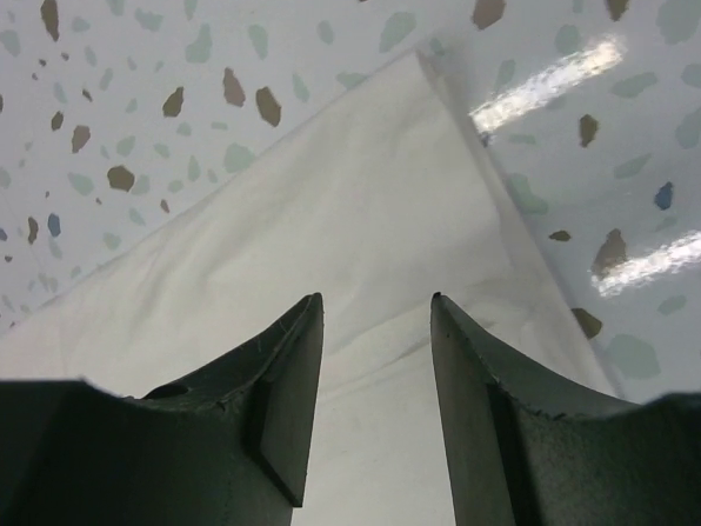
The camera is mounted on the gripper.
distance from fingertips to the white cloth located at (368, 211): 0.089 m
